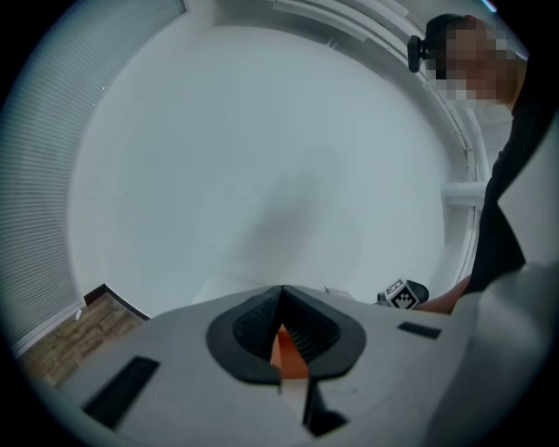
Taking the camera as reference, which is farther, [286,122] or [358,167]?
[358,167]

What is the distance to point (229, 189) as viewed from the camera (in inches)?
23.13

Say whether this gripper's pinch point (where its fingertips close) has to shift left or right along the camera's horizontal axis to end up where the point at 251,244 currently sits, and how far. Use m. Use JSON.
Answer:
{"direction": "left", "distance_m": 0.152}

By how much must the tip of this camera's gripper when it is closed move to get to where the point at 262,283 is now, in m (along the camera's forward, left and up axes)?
(0.560, 0.104, -0.278)

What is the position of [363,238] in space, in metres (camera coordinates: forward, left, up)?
(0.704, -0.496, -0.100)

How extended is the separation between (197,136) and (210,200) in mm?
338

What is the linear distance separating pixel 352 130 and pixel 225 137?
2.291 feet

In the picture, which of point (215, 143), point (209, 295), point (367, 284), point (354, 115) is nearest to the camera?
point (209, 295)

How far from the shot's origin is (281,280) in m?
0.678

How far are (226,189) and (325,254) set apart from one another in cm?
60.5

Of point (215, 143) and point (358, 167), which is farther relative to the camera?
point (358, 167)

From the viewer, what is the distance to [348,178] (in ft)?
2.128

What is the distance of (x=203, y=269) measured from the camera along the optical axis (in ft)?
2.030

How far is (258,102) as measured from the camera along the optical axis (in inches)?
21.40

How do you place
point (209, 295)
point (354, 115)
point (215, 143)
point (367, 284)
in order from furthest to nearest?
point (367, 284) → point (354, 115) → point (215, 143) → point (209, 295)

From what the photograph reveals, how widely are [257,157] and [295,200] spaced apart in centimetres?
27.6

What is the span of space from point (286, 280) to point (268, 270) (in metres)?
0.120

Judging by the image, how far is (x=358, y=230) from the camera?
69.3cm

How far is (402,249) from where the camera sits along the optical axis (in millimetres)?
765

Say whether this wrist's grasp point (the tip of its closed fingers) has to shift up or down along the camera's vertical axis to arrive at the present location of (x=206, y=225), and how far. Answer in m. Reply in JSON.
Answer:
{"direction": "up", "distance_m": 0.035}

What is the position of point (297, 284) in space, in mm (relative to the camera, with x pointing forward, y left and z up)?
(692, -95, -348)

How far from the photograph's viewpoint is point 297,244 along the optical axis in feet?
2.164

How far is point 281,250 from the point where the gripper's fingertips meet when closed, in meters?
0.553

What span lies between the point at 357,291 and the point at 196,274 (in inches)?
39.53

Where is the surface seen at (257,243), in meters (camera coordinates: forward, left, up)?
(0.637, 0.113, -0.104)

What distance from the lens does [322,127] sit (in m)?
0.600
